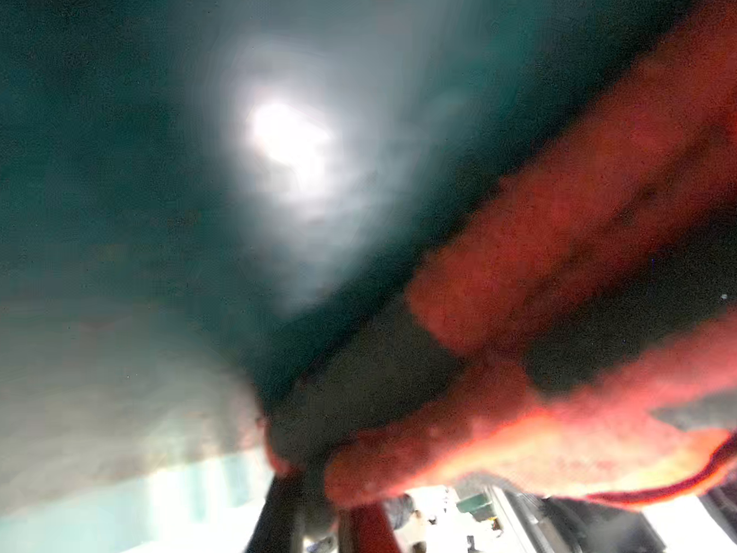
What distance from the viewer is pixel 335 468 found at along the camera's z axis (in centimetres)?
6.5

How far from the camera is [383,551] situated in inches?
2.57

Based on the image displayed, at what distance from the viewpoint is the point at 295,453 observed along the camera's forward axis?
0.230ft

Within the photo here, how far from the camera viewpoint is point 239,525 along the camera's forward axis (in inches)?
7.50

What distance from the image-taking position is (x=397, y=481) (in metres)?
0.06

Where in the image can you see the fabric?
(594, 213)

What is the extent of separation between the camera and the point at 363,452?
0.06 meters

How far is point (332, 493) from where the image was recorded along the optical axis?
0.220ft

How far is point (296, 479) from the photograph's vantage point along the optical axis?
0.257 feet

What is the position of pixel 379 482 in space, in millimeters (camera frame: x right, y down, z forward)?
(1, 31, 62)

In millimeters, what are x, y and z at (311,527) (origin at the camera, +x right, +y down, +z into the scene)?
(-13, 49, 79)
